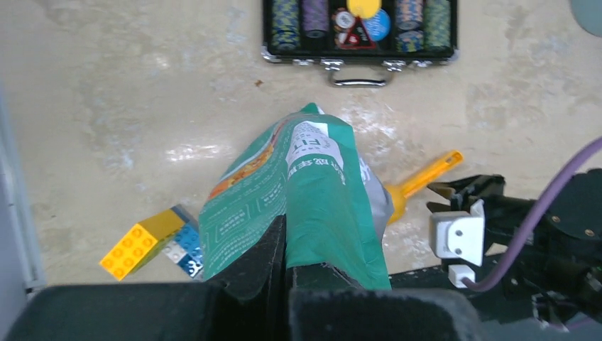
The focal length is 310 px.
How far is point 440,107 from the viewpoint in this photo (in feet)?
1.662

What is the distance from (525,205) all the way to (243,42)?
43.4cm

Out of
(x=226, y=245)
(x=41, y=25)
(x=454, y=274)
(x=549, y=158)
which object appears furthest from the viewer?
(x=549, y=158)

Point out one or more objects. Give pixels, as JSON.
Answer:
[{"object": "bag", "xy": [319, 185]}]

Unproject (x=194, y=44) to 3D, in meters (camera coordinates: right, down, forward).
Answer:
(-0.171, -0.197, 0.464)

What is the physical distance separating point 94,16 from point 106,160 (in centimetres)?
21.4

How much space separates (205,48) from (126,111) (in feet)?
0.503

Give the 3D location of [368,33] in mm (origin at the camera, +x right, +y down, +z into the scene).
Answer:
(95, -215, 466)

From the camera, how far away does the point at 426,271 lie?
521 mm

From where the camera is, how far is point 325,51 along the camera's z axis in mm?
445

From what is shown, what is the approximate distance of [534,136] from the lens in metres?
0.526

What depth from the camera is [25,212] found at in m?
0.460

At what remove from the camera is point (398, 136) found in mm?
503

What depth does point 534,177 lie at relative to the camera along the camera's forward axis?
531 mm

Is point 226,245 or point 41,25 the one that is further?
point 41,25

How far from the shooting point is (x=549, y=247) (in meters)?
0.303

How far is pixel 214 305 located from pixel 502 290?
64.0 cm

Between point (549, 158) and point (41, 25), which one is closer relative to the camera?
point (41, 25)
